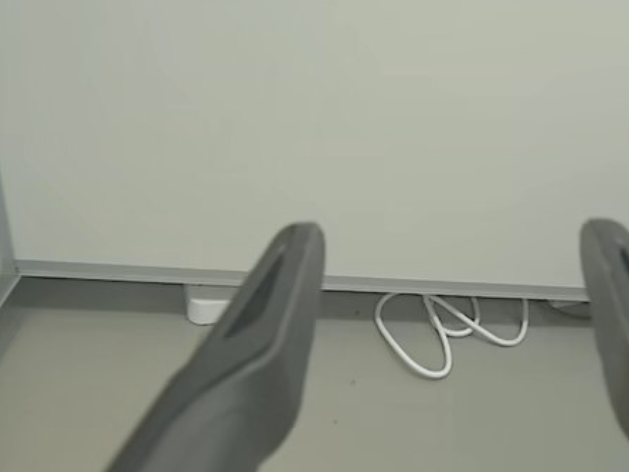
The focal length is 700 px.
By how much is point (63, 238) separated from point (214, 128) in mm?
215

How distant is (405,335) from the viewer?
86.4 cm

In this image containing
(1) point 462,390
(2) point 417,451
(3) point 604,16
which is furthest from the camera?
(1) point 462,390

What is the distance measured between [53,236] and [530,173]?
1.694 feet

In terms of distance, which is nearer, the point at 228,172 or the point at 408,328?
the point at 228,172

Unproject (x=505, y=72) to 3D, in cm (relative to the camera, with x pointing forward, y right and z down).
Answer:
(67.3, 19.1, -16.5)

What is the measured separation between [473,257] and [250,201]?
0.26 m

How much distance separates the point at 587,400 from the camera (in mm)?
773

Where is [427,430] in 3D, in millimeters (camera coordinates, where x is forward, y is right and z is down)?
(740, 120, 206)

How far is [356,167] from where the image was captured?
0.74 meters

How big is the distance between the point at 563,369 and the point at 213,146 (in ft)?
1.58

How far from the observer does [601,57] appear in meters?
0.66

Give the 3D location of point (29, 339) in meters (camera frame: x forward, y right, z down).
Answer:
(0.841, -0.302, 0.111)

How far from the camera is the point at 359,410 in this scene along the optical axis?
2.503 feet

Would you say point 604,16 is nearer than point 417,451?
Yes

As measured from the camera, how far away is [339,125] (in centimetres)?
71.7

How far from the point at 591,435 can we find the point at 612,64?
407 mm

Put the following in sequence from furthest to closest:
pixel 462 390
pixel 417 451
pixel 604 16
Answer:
pixel 462 390
pixel 417 451
pixel 604 16

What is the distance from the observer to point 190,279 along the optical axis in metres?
0.83

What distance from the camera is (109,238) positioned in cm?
80.9

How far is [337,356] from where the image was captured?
82.7 cm

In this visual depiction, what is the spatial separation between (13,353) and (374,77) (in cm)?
48.4
